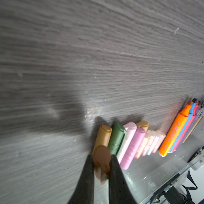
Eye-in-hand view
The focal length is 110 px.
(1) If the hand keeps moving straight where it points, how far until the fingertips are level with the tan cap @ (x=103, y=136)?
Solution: 2.0 cm
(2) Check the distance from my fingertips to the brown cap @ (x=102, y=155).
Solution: 1.4 cm
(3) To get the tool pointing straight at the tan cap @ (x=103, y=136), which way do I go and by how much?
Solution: right by 0.4 cm, then up by 0.8 cm
